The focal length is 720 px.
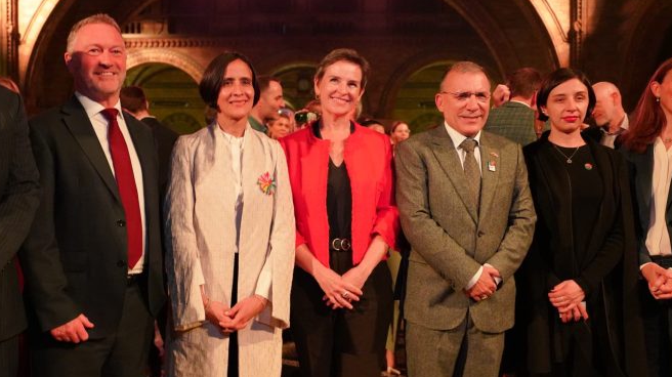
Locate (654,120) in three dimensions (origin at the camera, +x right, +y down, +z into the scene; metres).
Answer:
(1.34, -0.29, 3.05)

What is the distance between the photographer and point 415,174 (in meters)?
2.76

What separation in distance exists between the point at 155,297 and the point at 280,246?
47 cm

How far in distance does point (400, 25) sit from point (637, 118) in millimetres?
16003

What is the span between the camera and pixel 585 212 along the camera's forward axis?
2823mm

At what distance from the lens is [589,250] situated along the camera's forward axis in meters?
2.80

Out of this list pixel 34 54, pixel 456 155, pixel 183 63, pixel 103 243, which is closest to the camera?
pixel 103 243

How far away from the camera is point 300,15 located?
61.5 ft

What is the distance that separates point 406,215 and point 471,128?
42 centimetres

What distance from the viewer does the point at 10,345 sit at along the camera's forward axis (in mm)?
2138

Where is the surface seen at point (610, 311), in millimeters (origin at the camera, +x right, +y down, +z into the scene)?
(1071, 482, 2840)

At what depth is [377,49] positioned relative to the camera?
61.1 feet

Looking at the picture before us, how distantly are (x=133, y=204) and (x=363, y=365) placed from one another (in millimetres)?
1035

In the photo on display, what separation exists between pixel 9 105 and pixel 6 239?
0.43 meters

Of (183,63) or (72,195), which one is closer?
(72,195)

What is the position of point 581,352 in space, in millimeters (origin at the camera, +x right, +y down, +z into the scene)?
(943, 632, 2794)

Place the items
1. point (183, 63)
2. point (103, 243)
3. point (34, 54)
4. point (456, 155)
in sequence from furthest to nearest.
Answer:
point (183, 63) > point (34, 54) > point (456, 155) > point (103, 243)

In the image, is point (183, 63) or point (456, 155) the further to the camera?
point (183, 63)

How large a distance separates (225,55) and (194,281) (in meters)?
0.86

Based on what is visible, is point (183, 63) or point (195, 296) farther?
point (183, 63)

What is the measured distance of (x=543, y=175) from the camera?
2876mm

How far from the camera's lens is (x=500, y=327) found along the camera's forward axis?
8.87ft

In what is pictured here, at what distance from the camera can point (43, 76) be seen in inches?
610
